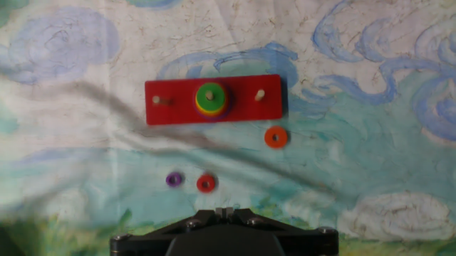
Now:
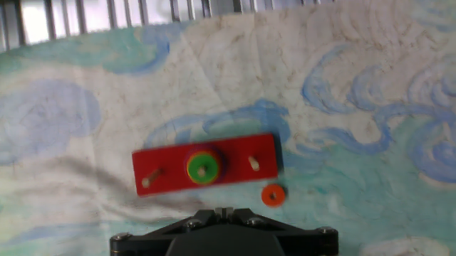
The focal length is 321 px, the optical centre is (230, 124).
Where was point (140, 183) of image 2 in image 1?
[150, 112]
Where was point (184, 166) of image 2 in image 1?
[192, 101]
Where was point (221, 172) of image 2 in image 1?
[228, 109]
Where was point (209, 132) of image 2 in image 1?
[219, 70]
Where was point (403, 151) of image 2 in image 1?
[407, 104]
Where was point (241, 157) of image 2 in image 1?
[248, 97]
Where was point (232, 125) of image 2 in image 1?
[242, 65]
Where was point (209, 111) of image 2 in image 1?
[221, 50]
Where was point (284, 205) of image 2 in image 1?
[286, 149]
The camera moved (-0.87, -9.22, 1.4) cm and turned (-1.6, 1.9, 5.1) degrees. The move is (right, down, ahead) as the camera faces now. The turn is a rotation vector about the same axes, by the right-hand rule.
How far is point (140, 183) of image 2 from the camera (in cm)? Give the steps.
Same point in image 1: (150, 112)
Lens distortion: small
Corrected for the turn = (150, 112) rotated by (1.6, -1.9, -5.1) degrees = (137, 111)
Disparity in y = 111 - 183 = -72 px
Pixels from centre = 111 - 124 = -13 px
Depth = (focal length * move down - pixels from centre * move ahead) / disparity = (321 * (-9.22) - (-13) * 1.4) / (-72) = (-2959.62 - (-18.2)) / (-72) = -2941.42 / (-72) = 40.9 cm
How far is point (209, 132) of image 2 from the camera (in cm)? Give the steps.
Same point in image 1: (219, 70)
Lens distortion: small
Corrected for the turn = (219, 70) rotated by (1.6, -1.9, -5.1) degrees = (203, 62)
Disparity in y = 62 - 132 = -70 px
Pixels from centre = 62 - 124 = -62 px
Depth = (focal length * move down - pixels from centre * move ahead) / disparity = (321 * (-9.22) - (-62) * 1.4) / (-70) = (-2959.62 - (-86.8)) / (-70) = -2872.82 / (-70) = 41.0 cm
